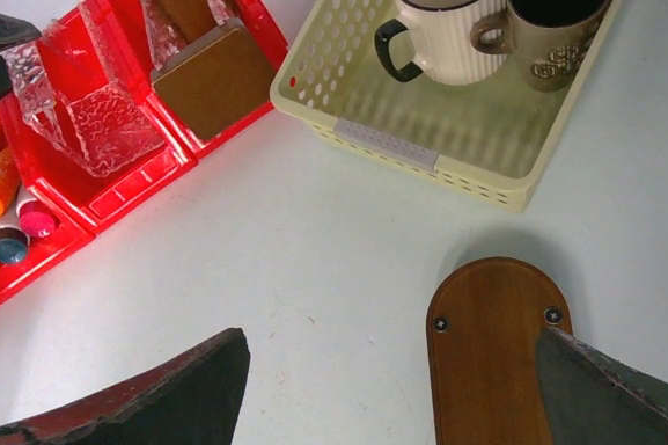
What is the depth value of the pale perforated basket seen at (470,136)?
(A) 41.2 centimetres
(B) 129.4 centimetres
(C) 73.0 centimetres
(A) 41.2 centimetres

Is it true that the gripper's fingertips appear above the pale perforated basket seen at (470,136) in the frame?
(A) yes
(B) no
(B) no

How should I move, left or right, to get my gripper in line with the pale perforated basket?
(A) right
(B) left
(A) right

